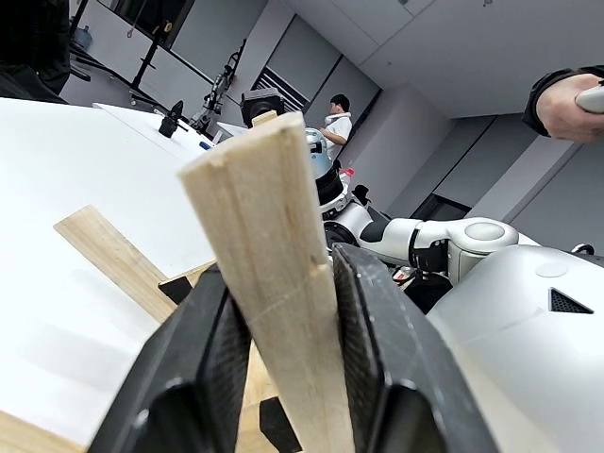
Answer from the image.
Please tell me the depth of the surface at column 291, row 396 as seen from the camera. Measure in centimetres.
9.1 centimetres

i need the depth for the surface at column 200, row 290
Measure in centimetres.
7.0 centimetres

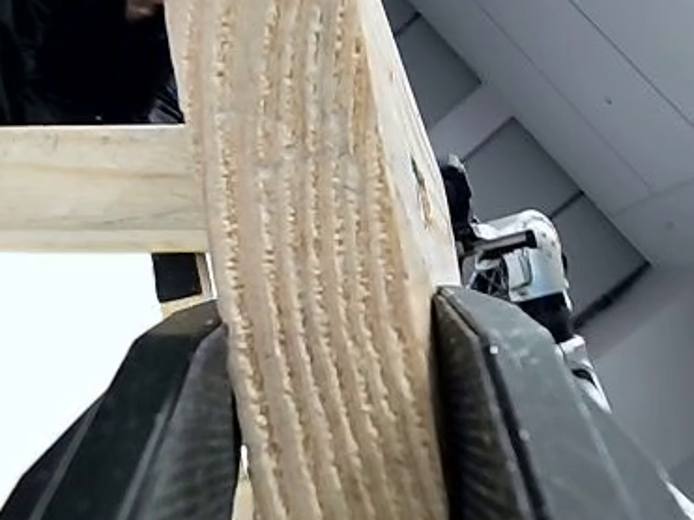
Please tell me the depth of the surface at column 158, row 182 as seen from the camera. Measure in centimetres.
10.4 centimetres

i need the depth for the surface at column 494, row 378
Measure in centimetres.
6.5 centimetres

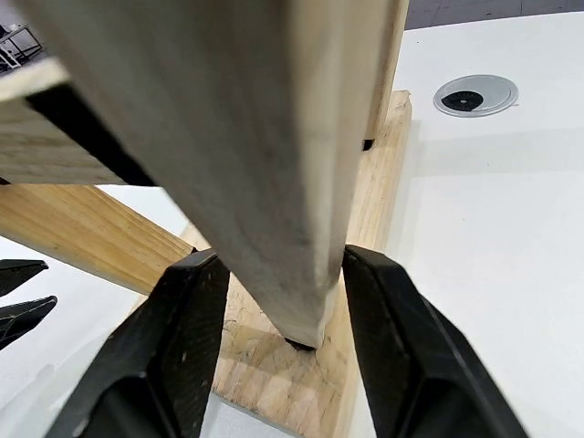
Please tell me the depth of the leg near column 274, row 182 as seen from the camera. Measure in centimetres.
4.3 centimetres

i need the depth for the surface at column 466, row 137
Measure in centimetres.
21.0 centimetres

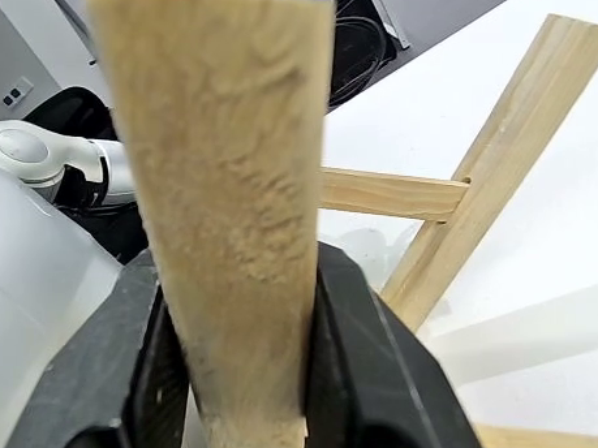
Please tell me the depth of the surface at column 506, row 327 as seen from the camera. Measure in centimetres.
28.7 centimetres

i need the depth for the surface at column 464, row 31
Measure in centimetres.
59.2 centimetres

